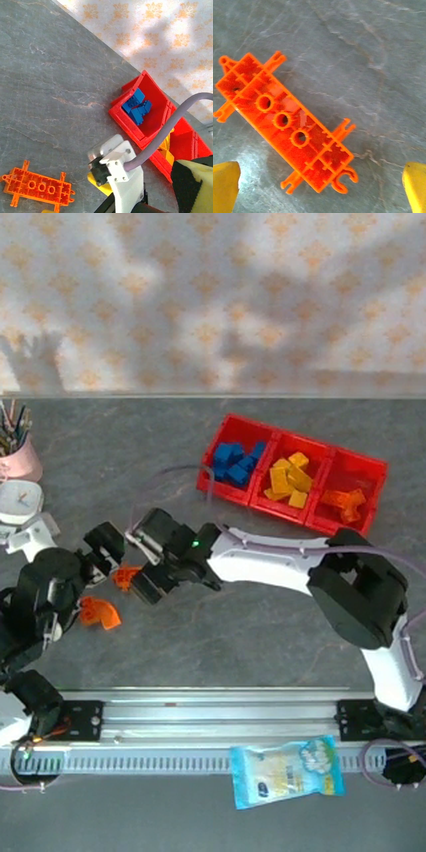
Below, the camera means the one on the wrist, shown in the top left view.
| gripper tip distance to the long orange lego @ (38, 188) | 7.6 in. |
